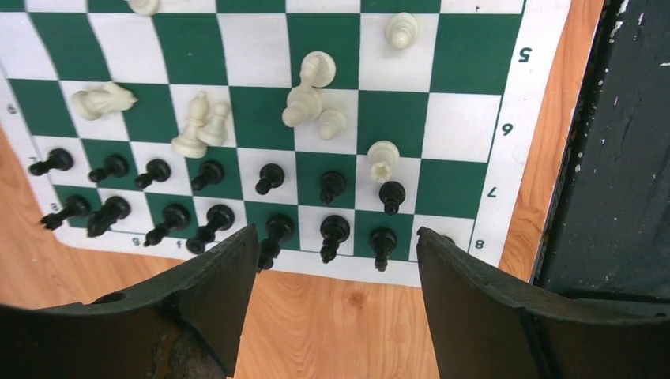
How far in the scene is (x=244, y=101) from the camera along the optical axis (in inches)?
7.69

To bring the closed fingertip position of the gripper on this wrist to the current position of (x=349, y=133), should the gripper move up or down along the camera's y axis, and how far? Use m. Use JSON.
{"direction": "up", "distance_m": 0.051}

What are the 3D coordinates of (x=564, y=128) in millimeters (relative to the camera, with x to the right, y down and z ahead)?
(116, -34, 176)

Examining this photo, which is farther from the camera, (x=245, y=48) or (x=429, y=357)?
(x=429, y=357)

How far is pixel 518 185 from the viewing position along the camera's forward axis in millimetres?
192

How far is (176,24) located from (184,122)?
0.054 m

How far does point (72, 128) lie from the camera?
22.2cm

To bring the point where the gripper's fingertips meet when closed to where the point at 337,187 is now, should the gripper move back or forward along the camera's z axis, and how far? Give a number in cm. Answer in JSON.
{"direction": "forward", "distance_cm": 5.3}

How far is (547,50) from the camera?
0.160 metres

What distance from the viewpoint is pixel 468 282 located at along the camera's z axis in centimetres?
9.1

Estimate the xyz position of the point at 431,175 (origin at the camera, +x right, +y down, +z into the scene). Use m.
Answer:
(0.053, -0.010, 0.198)

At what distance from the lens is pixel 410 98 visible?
0.180 metres

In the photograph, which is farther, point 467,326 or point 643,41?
point 643,41

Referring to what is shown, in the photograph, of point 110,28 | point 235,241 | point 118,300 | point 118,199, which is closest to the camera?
point 118,300

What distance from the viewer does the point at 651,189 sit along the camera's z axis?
18.3 centimetres

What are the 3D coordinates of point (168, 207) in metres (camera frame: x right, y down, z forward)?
(-0.119, 0.010, 0.235)

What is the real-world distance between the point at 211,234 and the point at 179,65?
0.330ft

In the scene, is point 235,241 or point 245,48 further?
point 245,48

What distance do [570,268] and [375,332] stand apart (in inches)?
5.64

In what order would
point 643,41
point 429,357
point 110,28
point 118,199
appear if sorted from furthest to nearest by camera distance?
point 429,357, point 118,199, point 110,28, point 643,41

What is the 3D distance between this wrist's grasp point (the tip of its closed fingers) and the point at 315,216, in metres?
0.077

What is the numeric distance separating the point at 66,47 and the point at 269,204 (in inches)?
5.82

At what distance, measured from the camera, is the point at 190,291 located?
0.080 m

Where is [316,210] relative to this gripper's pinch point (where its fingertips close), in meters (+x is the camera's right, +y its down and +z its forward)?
(-0.015, -0.006, 0.073)

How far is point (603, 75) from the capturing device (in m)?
0.163

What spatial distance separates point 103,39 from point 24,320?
0.206 meters

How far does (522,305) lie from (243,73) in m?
0.174
